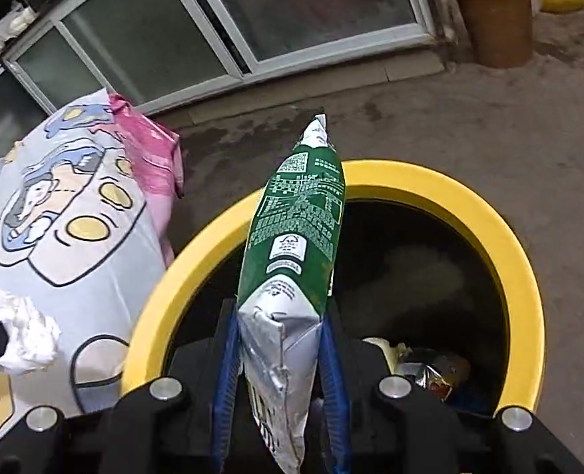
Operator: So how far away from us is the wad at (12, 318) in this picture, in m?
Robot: 0.138 m
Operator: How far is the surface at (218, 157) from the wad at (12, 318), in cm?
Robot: 125.5 cm
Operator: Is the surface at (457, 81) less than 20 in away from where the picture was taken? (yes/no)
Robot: no
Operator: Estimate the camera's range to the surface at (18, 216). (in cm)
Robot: 43.0 cm
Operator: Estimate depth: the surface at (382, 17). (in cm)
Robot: 101.7 cm
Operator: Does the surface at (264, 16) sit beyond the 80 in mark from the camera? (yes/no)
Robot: no
